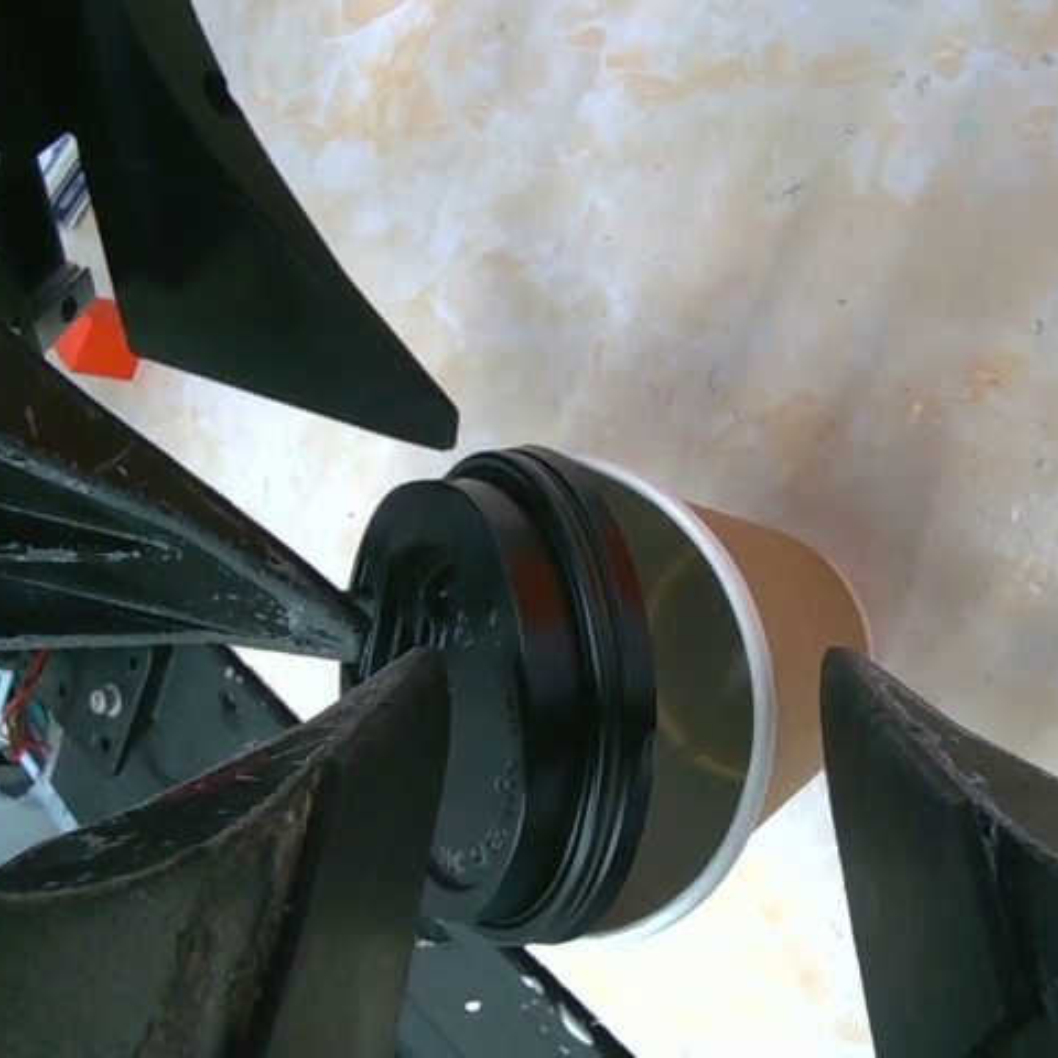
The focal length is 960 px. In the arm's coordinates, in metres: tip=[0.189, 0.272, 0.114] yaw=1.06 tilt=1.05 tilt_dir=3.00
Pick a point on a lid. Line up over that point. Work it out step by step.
Lid: pixel (492, 563)
Where the gripper would land: (634, 666)
Gap right in the picture ≈ -0.020 m
Gap up in the picture ≈ 0.016 m
Picture right, in the arm's axes = (cos(yaw), sin(yaw)) = (cos(1.06), sin(1.06)) = (0.489, 0.872)
Picture up, in the arm's axes = (-sin(yaw), cos(yaw)) = (-0.872, 0.489)
Move = gap right * picture right + gap up * picture up = -0.020 * (0.489, 0.872) + 0.016 * (-0.872, 0.489) = (-0.024, -0.010) m
Target = tip + move = (0.189, 0.272) + (-0.024, -0.010) = (0.165, 0.262) m
Length of the move = sqrt((-0.024)^2 + (-0.010)^2) = 0.026 m
Lined up before moving (within 0.02 m)? 0.026 >= 0.02, so no
